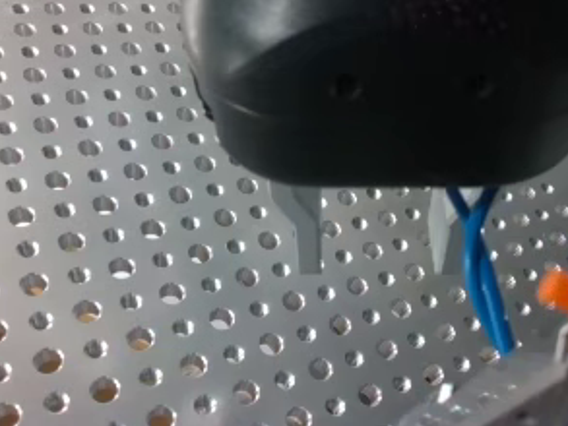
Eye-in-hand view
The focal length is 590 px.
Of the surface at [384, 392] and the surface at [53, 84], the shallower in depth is the surface at [384, 392].
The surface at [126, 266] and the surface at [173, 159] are 5cm apart.
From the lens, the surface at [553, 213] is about 28cm away.
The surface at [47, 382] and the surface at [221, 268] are 7cm apart.
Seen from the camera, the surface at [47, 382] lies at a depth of 19cm.
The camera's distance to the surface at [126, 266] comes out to 22cm.
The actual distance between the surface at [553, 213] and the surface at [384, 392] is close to 14cm.
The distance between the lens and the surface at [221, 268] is 23cm.
